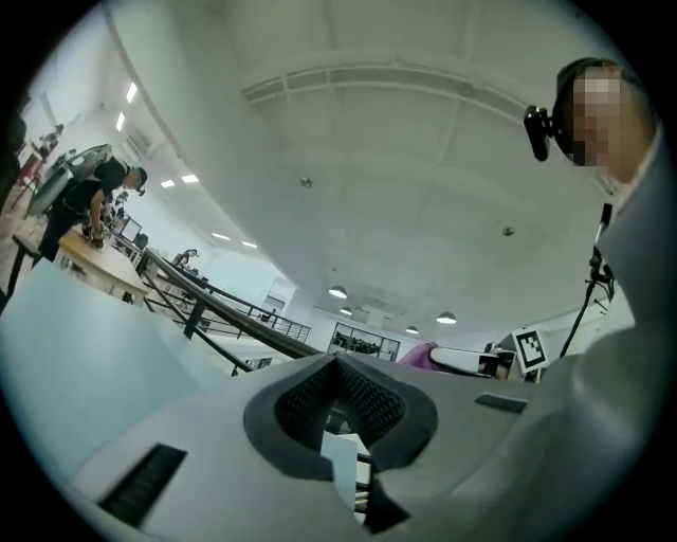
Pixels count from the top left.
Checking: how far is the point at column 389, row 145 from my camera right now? 1.87 m
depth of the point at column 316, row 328 6.21 m
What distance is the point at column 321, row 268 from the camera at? 5.22 m
